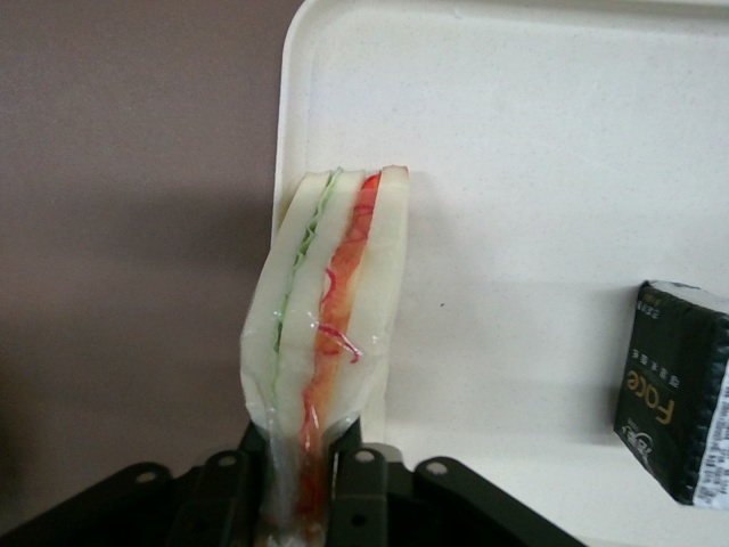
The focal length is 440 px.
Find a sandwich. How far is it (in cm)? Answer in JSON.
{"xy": [324, 332], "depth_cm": 12.9}
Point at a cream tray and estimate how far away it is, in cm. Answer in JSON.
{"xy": [535, 148], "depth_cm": 19.6}
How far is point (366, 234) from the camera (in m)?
0.160
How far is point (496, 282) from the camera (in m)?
0.208
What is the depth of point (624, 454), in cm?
21.8
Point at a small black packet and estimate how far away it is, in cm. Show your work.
Pixel: (674, 389)
Edges: (671, 283), (671, 497)
Apparent size = 497 − 283 = 214 px
Real size ≈ 8.5 cm
Distance = focal length × real size ÷ apparent size = 440 × 8.5 ÷ 214 = 17.5 cm
